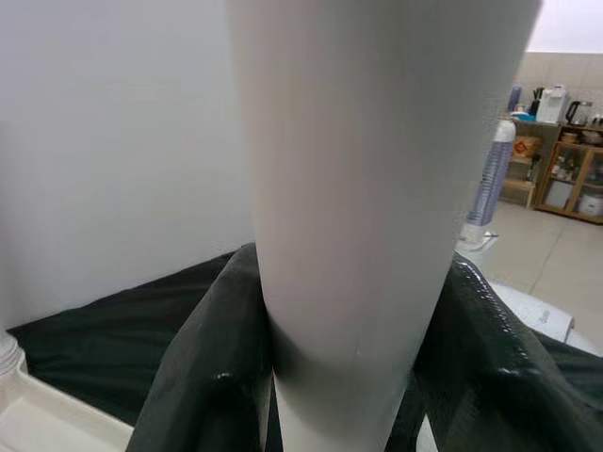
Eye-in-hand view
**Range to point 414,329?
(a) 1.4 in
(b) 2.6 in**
(b) 2.6 in

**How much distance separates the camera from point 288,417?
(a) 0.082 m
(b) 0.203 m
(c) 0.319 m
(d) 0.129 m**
(a) 0.082 m

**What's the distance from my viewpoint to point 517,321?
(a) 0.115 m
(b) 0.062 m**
(b) 0.062 m

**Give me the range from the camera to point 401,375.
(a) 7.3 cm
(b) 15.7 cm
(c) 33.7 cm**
(a) 7.3 cm

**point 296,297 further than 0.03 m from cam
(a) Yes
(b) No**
(a) Yes

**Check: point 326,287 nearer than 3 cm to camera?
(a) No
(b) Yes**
(a) No

